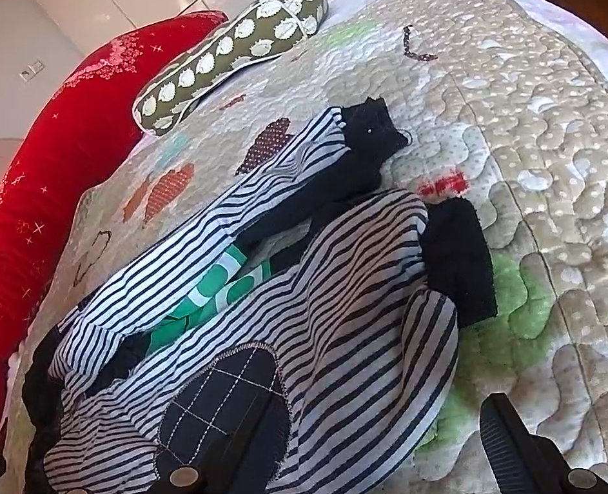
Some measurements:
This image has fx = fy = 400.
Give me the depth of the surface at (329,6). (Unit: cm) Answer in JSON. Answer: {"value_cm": 65.8}
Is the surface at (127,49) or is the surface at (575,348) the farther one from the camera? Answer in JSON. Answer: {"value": "surface at (127,49)"}
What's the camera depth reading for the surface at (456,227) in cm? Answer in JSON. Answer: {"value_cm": 14.6}
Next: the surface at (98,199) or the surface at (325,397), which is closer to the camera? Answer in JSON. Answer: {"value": "surface at (325,397)"}
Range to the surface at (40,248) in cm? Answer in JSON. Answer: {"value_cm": 66.9}
